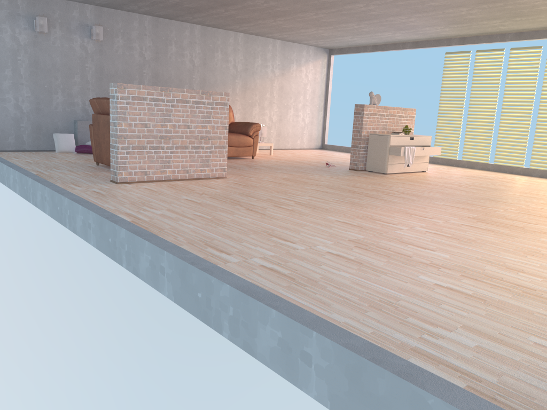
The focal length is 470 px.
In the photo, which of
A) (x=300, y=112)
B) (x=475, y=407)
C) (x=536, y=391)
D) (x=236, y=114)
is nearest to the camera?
(x=475, y=407)

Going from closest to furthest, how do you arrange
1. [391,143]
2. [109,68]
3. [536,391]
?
[536,391] < [391,143] < [109,68]

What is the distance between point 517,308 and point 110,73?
312 inches

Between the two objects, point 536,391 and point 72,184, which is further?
point 72,184

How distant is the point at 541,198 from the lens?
18.9ft

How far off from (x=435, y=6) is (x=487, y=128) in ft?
10.1

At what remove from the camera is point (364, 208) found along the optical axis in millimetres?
4503

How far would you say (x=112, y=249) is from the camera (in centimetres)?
289

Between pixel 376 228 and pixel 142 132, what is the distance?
2.84 metres

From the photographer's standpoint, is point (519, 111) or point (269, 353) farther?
point (519, 111)

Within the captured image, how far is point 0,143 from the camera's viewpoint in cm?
752

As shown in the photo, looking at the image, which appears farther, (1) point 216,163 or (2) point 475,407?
(1) point 216,163

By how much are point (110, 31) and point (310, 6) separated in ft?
11.7

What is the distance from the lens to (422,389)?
4.14ft

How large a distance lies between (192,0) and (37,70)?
2785 mm

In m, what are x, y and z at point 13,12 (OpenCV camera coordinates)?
(-4.01, -2.98, 7.31)

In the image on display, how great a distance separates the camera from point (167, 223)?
348 cm

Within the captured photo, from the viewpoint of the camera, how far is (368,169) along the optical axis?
7.60 m

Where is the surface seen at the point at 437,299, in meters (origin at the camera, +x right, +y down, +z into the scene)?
(0.79, 0.46, 2.29)

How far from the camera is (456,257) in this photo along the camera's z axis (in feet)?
9.96

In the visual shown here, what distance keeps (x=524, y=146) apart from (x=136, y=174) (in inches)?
268

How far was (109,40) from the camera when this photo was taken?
8.31 metres

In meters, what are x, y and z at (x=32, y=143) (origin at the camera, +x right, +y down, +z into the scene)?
(-3.98, -1.01, 7.82)
